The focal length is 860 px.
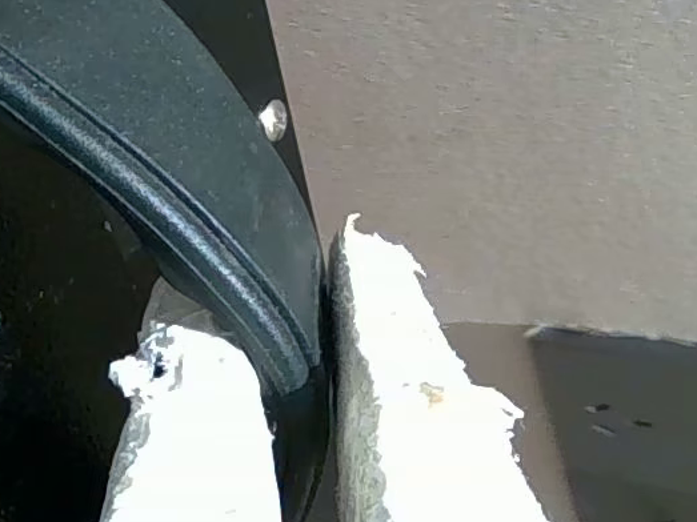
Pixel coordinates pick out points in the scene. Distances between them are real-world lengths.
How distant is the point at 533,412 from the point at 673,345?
0.262ft

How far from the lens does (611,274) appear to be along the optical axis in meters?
0.332

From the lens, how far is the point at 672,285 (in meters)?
0.323

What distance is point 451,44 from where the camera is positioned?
295mm

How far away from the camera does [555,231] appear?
0.329m

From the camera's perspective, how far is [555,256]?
337 millimetres

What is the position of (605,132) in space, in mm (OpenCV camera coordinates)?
(81, -41, 294)

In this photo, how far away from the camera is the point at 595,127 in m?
0.294

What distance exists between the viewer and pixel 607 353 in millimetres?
354

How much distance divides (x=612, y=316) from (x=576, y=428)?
72mm

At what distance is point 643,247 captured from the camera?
1.042 ft

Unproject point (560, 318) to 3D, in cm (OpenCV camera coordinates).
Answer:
(8.3, 2.4, 35.8)

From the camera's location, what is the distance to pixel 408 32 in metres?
0.299

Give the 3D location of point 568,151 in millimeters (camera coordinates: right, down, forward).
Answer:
(72, -36, 304)

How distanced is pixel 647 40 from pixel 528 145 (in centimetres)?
5.4
